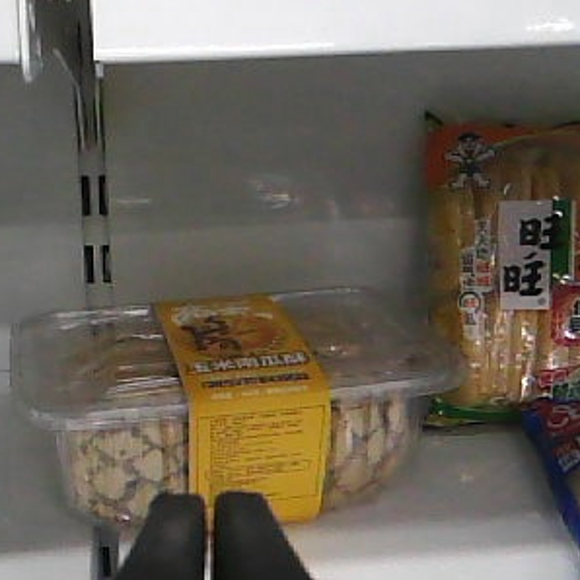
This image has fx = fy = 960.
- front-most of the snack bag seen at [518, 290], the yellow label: the yellow label
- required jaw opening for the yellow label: 2.9 inches
